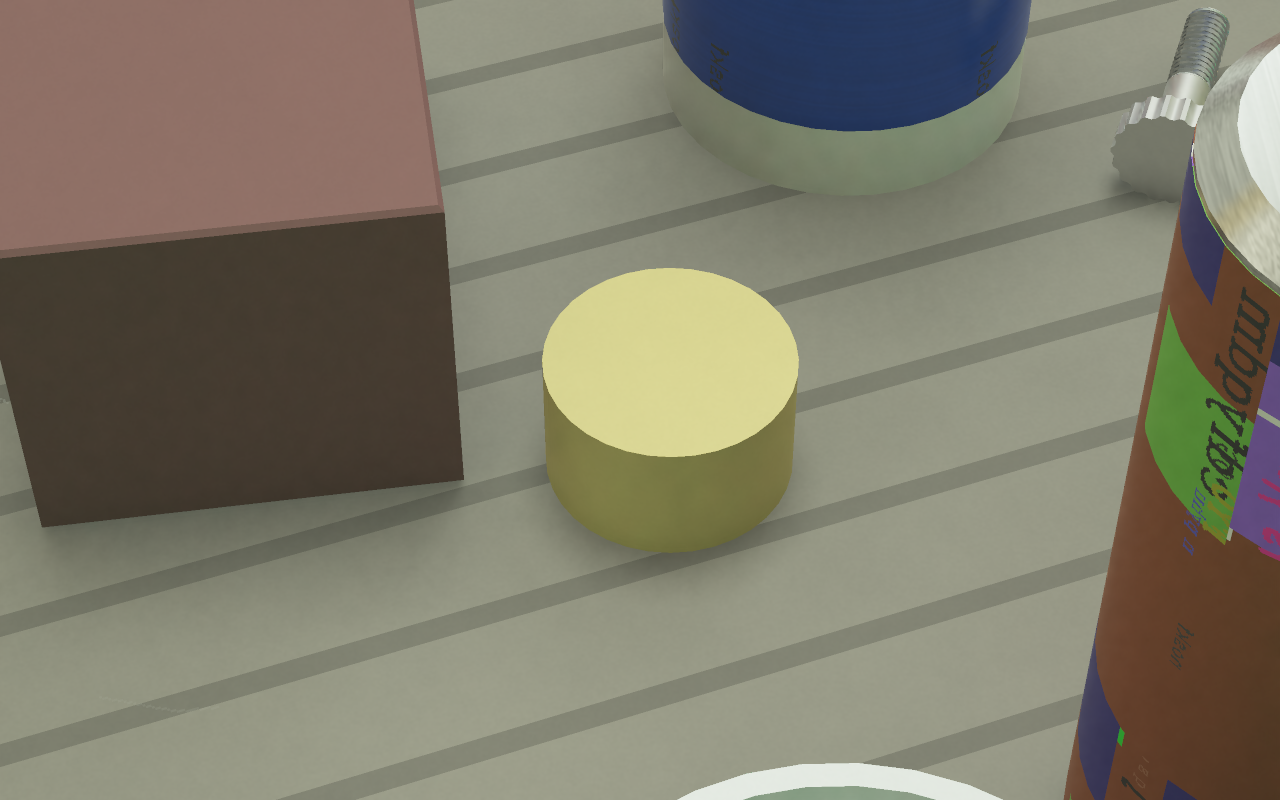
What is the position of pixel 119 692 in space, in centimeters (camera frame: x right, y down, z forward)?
(-7.6, 4.3, 41.5)

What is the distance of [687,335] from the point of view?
432 mm

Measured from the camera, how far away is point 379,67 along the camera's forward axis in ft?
1.367

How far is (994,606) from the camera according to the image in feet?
1.396

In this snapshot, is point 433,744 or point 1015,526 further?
point 1015,526

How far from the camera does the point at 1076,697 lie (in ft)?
1.359

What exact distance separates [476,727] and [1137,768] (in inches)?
3.98

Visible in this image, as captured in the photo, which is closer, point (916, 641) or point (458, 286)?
point (916, 641)

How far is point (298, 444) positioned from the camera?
1.408 ft

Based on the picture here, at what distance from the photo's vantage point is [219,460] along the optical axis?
1.408 feet

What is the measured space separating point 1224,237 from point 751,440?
0.440 ft

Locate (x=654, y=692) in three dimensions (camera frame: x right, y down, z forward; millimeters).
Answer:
(2, 43, 415)

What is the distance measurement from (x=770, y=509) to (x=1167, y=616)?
110 millimetres

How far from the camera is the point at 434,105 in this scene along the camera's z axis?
19.67 inches

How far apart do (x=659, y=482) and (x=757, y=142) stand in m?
0.084

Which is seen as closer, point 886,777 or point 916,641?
point 886,777

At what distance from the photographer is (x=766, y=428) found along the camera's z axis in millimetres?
420
